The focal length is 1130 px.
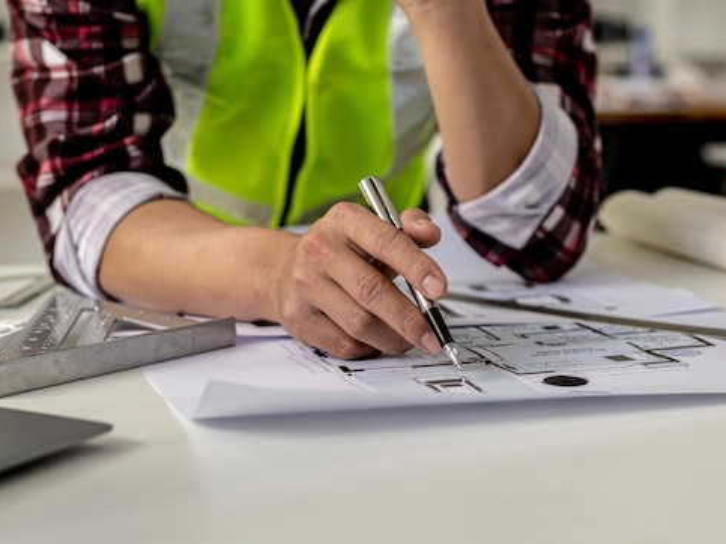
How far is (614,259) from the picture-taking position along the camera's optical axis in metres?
1.09

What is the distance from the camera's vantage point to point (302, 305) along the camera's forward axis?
71 centimetres

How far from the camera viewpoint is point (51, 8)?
0.99 meters

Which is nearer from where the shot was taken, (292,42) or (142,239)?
(142,239)

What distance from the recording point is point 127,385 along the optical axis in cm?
64

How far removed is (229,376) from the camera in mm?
642

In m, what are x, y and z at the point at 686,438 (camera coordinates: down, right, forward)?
(0.08, 0.16, 0.54)

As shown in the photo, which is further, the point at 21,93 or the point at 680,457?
the point at 21,93

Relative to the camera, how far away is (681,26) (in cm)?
558

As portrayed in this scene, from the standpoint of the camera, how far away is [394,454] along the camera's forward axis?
1.69ft

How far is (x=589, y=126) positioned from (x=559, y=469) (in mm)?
607

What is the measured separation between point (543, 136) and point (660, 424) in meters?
0.44

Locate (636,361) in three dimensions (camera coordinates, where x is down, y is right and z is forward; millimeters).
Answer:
(52, 160, 657)

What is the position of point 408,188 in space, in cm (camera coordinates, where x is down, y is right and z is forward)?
(-10, 6, 141)

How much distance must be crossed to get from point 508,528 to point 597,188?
65cm

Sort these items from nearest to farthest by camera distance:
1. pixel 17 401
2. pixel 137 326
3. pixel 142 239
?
pixel 17 401 → pixel 137 326 → pixel 142 239

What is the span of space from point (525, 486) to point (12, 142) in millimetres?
4027

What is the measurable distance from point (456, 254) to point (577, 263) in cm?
11

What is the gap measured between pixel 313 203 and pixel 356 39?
0.20 meters

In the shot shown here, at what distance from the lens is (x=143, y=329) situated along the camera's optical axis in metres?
0.74

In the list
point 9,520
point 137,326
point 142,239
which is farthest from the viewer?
point 142,239

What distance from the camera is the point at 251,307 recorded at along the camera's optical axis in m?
0.79
